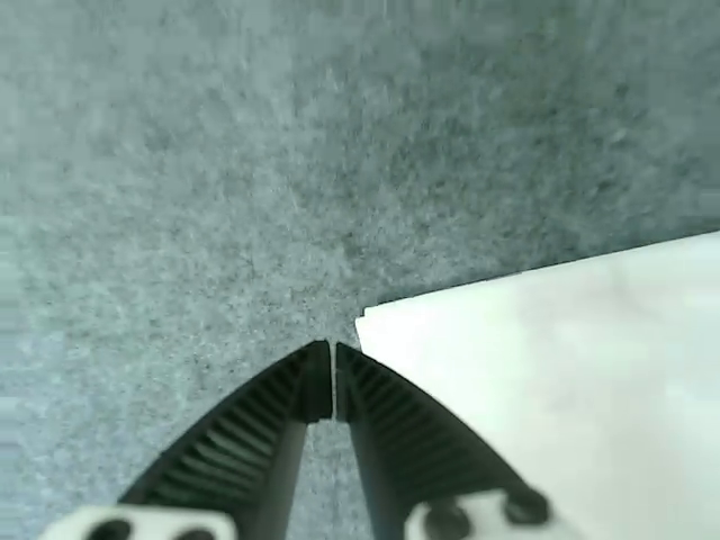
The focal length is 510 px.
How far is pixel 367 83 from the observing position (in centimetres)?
19.8

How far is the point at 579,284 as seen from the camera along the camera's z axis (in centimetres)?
20.5

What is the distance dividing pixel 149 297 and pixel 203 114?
3.20 inches

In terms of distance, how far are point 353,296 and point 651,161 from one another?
0.127 meters

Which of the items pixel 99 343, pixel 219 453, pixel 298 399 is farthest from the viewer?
pixel 99 343

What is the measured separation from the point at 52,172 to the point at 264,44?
0.344ft

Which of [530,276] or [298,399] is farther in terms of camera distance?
[530,276]

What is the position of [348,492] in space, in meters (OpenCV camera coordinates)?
(-0.005, 0.099, 0.227)

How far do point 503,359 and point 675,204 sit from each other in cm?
9.0

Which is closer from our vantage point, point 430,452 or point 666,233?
point 430,452

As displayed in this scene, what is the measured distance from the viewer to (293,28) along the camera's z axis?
0.197m

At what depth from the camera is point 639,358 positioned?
0.681ft

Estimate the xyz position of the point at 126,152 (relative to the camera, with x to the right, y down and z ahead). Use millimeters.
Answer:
(-96, -49, 211)

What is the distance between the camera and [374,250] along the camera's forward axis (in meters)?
0.209

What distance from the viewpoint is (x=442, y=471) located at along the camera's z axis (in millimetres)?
87

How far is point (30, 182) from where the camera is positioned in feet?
0.709

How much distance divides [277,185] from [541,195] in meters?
0.106

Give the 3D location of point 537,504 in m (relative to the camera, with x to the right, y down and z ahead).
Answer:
(0.026, 0.035, 0.076)

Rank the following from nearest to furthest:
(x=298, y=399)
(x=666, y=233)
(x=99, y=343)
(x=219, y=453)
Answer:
(x=219, y=453)
(x=298, y=399)
(x=666, y=233)
(x=99, y=343)

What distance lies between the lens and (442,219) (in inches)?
8.08

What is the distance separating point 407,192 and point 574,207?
0.065 m

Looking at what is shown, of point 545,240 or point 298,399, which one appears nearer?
point 298,399

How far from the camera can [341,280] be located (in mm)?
212
